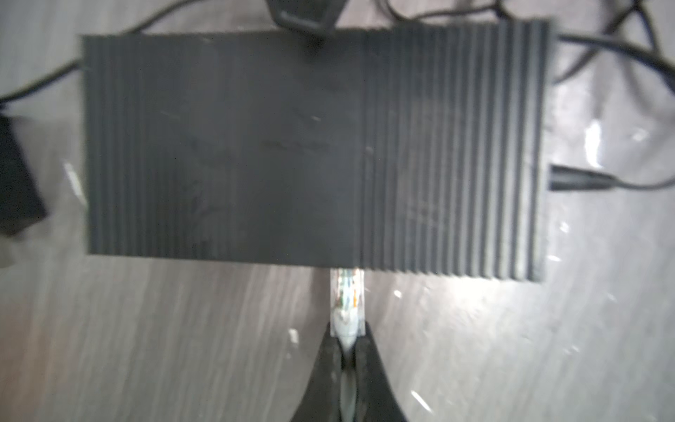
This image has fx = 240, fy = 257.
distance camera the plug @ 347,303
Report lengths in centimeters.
7.9 cm.
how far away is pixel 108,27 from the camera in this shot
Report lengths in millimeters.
103 mm.
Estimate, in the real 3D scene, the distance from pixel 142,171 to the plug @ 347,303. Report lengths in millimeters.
81 mm.
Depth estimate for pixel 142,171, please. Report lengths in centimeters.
8.0 cm.
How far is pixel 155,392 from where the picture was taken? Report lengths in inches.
4.3 in.
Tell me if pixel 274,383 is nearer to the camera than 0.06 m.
Nope.
